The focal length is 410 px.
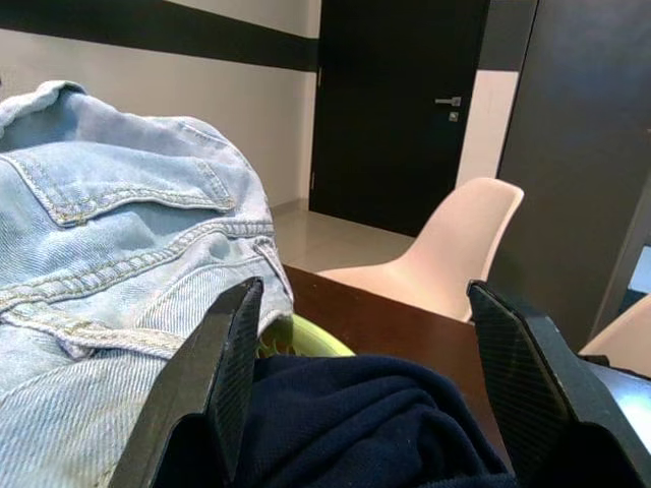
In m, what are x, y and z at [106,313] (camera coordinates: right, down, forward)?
(-0.091, 0.031, 0.168)

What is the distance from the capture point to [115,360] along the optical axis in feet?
0.449

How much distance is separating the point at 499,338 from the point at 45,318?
154 millimetres

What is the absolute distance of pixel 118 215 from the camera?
204 millimetres

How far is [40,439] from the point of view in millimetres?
109

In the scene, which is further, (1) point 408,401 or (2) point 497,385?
(1) point 408,401

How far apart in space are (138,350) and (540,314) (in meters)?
0.125

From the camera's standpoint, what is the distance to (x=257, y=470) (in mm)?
122

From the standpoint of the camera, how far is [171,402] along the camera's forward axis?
7.0 cm

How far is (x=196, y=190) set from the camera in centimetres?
25.8

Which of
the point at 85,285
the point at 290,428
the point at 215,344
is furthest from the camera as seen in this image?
the point at 85,285

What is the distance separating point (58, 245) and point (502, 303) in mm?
177

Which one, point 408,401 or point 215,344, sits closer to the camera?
point 215,344

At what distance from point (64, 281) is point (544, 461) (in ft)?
0.585

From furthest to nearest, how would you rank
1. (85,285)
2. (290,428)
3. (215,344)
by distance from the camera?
(85,285) > (290,428) > (215,344)

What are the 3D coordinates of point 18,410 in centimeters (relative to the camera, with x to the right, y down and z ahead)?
(-8.5, 4.7, 11.2)

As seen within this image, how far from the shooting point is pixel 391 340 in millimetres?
425

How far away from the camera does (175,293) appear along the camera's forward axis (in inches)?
7.29

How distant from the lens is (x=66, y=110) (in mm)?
265

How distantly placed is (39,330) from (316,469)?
0.107 metres

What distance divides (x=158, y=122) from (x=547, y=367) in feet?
0.931

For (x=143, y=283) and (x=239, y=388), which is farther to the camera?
(x=143, y=283)

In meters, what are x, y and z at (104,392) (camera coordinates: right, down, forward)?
(-0.069, 0.048, 0.125)
